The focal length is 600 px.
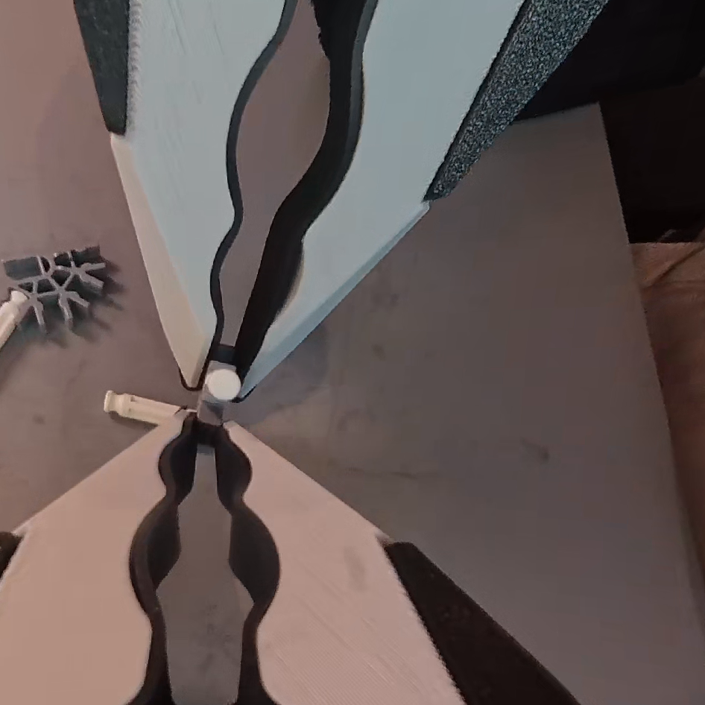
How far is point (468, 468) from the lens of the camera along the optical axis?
0.195 m

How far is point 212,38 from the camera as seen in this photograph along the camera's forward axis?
0.111m

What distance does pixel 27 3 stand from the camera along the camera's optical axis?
0.721 ft

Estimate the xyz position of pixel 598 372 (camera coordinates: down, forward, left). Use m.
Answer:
(0.012, 0.230, -0.079)

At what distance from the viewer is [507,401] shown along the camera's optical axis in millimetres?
212

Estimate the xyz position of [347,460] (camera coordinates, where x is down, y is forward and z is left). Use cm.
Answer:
(3.4, 18.2, 0.2)

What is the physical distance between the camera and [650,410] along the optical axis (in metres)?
0.229

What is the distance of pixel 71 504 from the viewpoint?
9.4cm

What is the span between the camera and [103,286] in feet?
0.590

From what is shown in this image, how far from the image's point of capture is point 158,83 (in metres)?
0.111

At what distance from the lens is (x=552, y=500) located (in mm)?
200

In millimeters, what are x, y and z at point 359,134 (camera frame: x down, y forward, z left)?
(-38, 126, 1)
